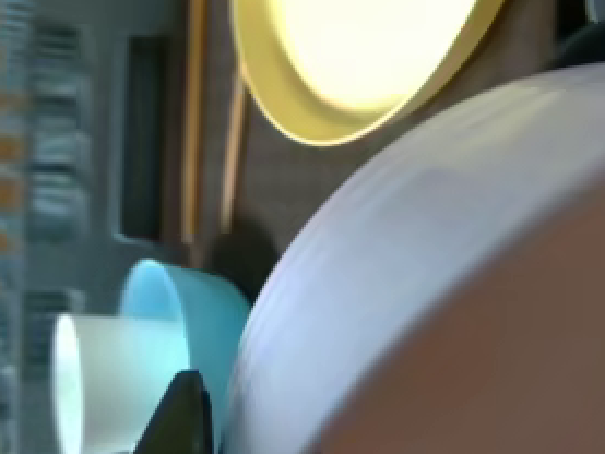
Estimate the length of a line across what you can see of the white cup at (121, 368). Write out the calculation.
Physical span ≈ 6.6 cm
Edge pixels: (121, 317), (121, 452)
Span in the image = 452 - 317 = 135 px
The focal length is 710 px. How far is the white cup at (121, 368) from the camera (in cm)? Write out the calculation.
Distance from the camera = focal length * physical span / span in the image = 710 * 6.6 / 135 = 34.7 cm
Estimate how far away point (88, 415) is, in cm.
33.7
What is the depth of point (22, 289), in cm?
48.0
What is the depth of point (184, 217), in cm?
45.7
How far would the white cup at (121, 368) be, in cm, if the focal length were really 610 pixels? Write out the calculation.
Distance from the camera = focal length * physical span / span in the image = 610 * 6.6 / 135 = 29.8 cm
